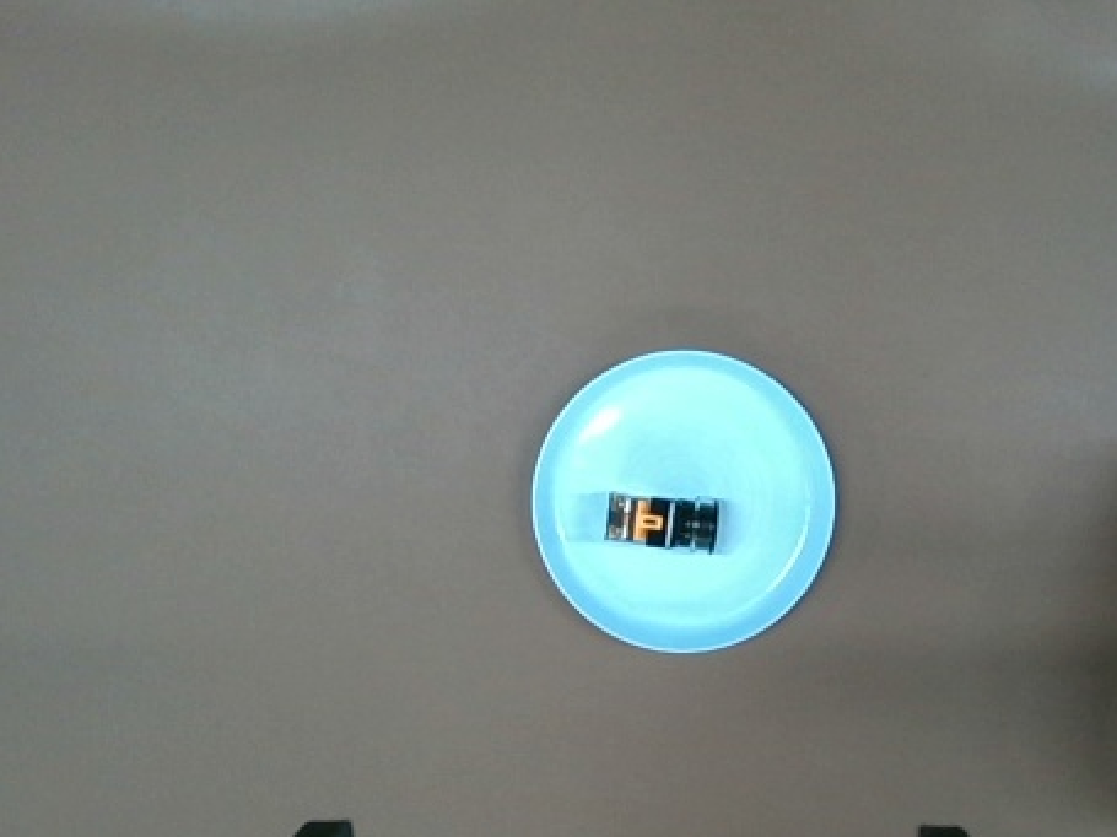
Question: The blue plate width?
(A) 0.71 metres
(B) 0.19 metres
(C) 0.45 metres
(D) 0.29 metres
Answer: B

